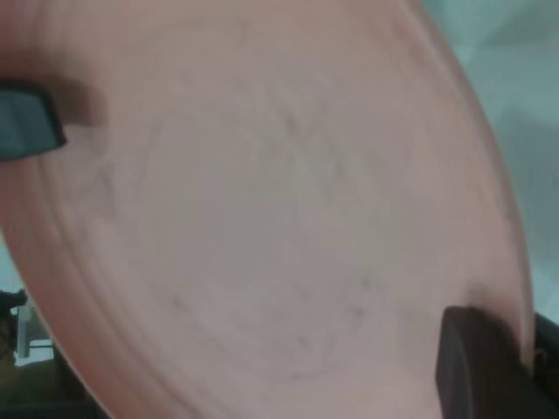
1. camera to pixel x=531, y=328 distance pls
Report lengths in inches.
4.3 in or so.
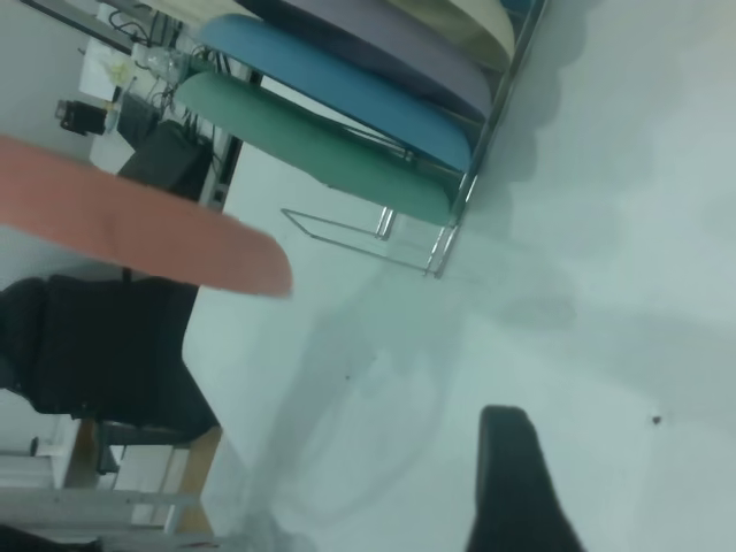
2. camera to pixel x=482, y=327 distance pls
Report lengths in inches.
18.2 in or so.
